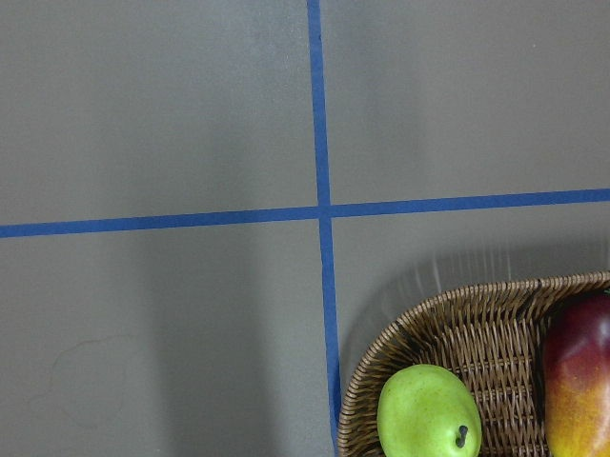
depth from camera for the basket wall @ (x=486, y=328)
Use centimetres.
33.8 cm

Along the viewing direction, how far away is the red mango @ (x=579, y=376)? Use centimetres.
28.9 cm

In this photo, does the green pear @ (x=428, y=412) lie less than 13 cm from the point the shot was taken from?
no

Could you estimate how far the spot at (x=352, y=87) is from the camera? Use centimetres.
35.1 cm

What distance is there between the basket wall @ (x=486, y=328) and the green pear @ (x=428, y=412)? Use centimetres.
9.8 cm

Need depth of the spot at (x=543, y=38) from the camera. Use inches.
13.7 in

